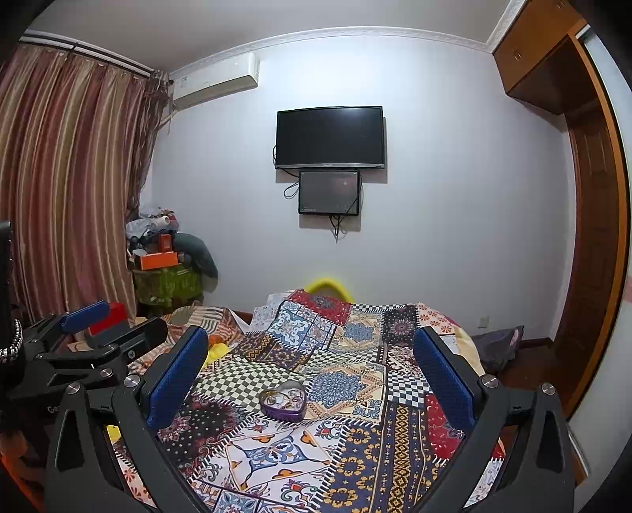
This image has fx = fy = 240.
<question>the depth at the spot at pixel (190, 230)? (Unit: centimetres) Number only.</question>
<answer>190.4</answer>
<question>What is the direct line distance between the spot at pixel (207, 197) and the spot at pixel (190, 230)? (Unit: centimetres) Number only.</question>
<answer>33.3</answer>
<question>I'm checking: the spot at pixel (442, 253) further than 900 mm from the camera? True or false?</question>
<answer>true</answer>
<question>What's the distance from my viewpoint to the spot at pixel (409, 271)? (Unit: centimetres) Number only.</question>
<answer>154.4</answer>
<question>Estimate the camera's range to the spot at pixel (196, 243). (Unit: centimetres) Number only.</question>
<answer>169.4</answer>
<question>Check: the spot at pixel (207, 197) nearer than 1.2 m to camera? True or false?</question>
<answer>false</answer>
